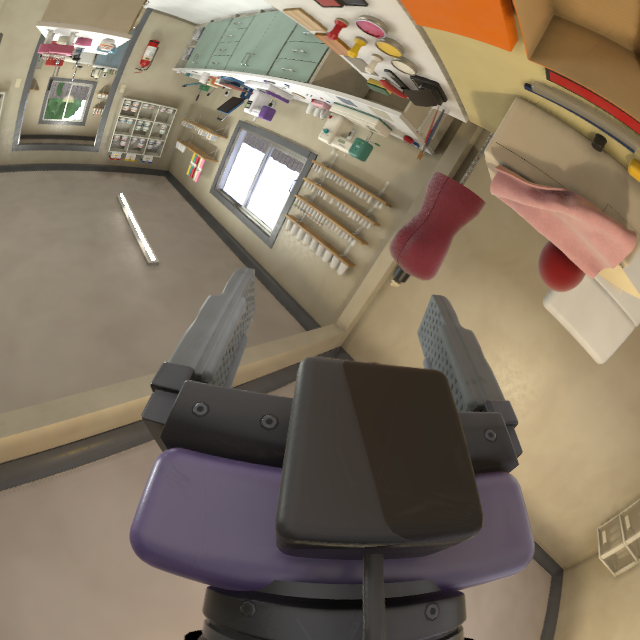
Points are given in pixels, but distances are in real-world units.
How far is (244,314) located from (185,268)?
7.885 feet

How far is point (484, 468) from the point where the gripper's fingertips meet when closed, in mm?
113

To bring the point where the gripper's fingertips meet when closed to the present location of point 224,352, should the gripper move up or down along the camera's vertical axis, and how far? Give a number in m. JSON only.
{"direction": "down", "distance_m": 0.022}

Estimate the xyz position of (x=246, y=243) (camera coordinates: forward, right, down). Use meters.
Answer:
(2.815, -0.742, -0.773)

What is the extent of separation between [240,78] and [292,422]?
3.04 meters

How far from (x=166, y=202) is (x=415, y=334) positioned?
10.468 ft

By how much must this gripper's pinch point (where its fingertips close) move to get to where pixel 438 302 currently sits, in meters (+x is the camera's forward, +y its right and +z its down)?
(-0.014, 0.050, 0.001)

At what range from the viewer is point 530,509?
143.9 cm

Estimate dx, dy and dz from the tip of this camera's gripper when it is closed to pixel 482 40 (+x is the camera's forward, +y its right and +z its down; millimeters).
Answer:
(118, 266, -468)

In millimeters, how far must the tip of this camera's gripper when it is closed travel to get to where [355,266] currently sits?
2003

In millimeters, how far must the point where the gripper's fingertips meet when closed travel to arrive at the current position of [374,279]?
1818

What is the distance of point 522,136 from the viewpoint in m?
0.43

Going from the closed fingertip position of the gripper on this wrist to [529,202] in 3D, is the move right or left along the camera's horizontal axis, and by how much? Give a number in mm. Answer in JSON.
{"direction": "right", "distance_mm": 422}

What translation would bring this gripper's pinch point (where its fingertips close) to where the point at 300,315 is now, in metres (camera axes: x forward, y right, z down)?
(2.315, -0.177, -0.029)

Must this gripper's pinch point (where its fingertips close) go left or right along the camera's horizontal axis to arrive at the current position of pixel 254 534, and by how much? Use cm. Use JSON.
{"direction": "left", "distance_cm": 2.4}

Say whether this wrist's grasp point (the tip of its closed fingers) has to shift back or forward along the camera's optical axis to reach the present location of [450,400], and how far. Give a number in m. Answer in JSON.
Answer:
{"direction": "back", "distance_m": 0.107}

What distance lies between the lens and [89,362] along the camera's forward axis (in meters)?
1.19

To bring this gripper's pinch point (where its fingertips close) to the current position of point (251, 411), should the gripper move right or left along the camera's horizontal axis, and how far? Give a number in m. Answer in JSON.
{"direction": "left", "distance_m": 0.029}

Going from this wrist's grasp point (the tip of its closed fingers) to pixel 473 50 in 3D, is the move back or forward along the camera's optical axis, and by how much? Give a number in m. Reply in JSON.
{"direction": "forward", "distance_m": 0.198}

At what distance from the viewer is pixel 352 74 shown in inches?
60.47
